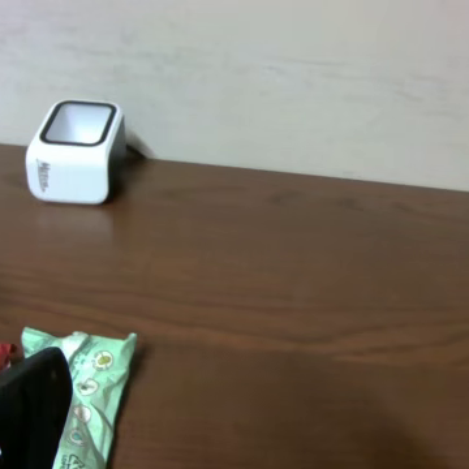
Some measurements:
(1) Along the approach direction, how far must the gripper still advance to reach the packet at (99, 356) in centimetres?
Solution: 13.2 cm
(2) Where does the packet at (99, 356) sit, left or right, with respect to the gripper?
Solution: left
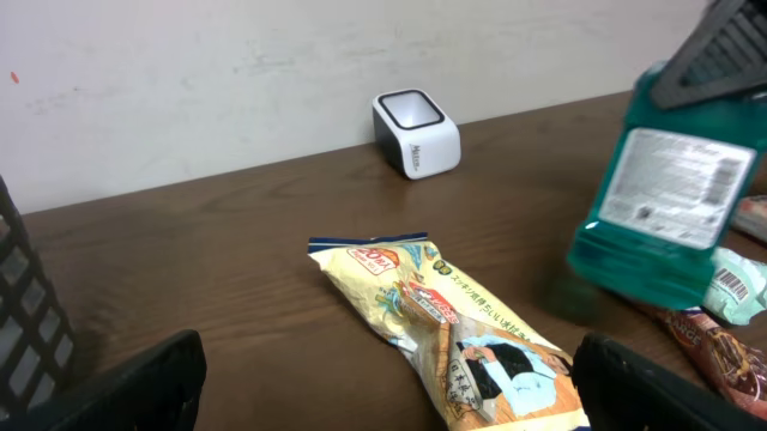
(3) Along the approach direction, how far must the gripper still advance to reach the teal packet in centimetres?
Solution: 15.9 cm
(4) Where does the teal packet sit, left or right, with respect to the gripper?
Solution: right
